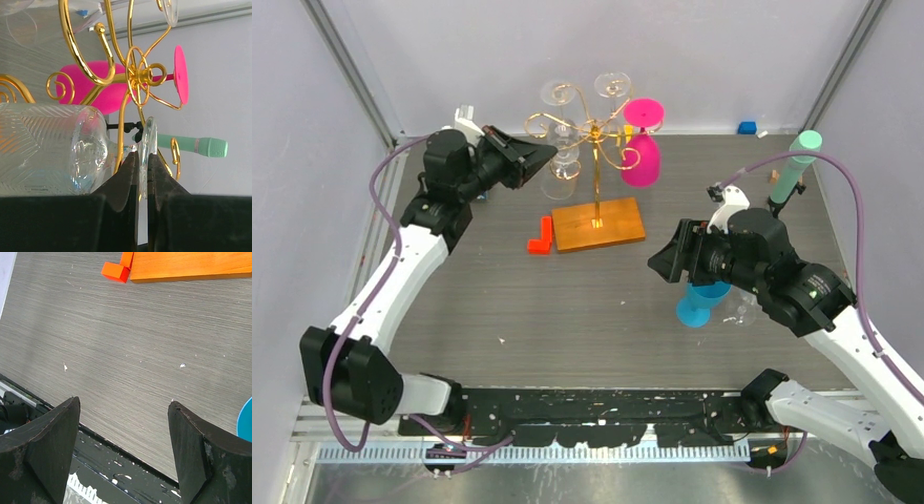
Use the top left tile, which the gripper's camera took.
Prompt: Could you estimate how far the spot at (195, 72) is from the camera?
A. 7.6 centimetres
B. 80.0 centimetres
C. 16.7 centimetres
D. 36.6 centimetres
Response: B

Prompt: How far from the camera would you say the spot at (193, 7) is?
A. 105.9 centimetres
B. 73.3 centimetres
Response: B

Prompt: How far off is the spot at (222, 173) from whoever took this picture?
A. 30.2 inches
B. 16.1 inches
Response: A

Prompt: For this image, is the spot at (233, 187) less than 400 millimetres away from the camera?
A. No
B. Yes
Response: A

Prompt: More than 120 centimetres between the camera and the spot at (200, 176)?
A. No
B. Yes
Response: A

